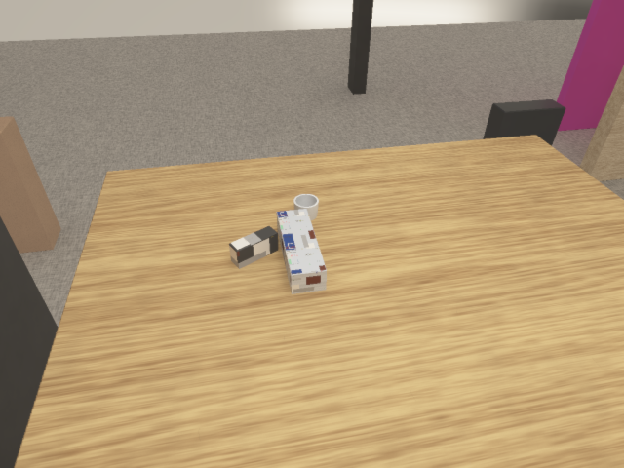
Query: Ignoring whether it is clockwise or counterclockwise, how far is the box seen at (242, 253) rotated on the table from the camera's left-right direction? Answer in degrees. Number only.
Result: 39
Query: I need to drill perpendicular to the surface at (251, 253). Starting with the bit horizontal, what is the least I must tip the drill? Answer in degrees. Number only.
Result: 0
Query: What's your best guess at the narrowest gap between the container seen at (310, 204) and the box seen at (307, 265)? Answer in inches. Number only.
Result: 0.5
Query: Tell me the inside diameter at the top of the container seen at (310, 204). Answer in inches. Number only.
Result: 1.3
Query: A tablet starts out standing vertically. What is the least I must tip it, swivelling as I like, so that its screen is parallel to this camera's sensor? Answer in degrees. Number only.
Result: 38
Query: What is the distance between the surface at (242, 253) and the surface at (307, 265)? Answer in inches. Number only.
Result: 3.7
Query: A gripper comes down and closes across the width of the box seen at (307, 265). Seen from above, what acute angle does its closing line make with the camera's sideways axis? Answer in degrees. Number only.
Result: 12
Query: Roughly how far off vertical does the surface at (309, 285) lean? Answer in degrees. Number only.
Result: 0
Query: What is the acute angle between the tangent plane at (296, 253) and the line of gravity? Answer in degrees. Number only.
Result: 90
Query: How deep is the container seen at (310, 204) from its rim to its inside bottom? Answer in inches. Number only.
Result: 1.0
